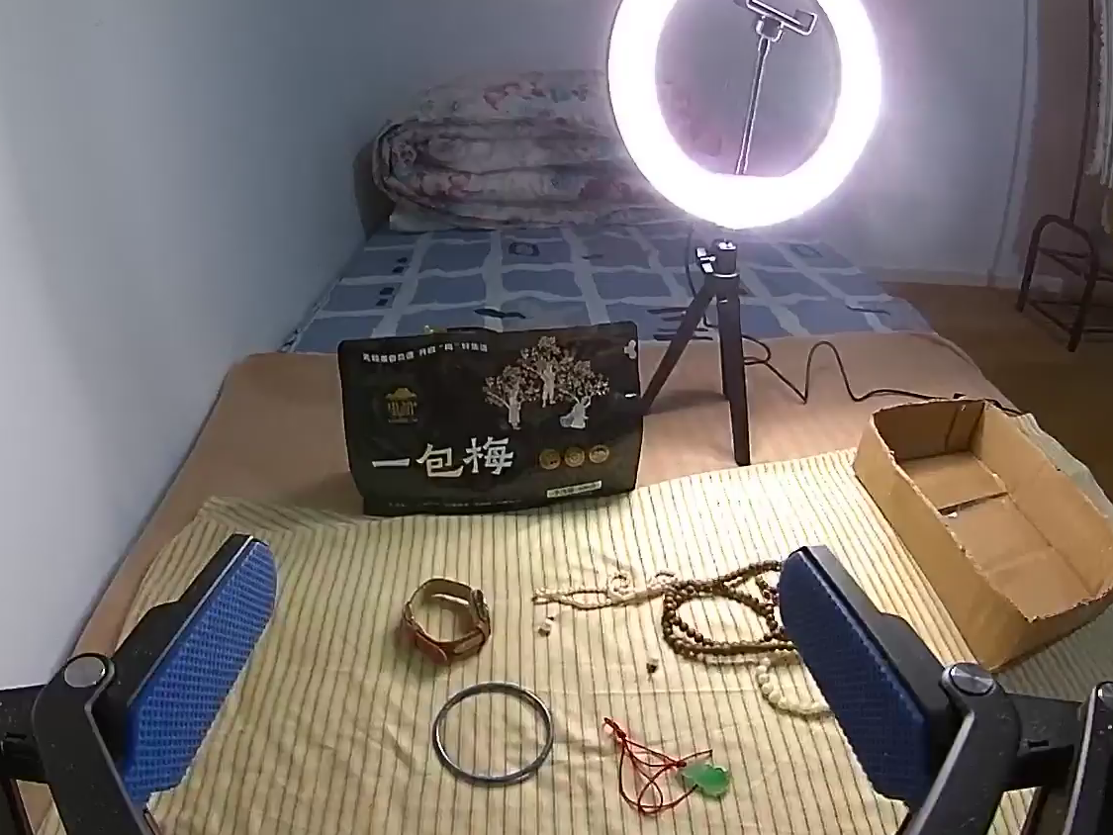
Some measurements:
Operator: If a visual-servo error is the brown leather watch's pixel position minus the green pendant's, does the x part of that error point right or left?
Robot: left
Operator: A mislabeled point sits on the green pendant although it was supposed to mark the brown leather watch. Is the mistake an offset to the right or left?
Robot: right
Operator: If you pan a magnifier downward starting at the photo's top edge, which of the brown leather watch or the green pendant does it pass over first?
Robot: the brown leather watch
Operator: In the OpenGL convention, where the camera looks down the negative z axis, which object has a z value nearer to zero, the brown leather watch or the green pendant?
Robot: the green pendant
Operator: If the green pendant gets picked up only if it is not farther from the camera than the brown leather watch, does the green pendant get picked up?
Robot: yes
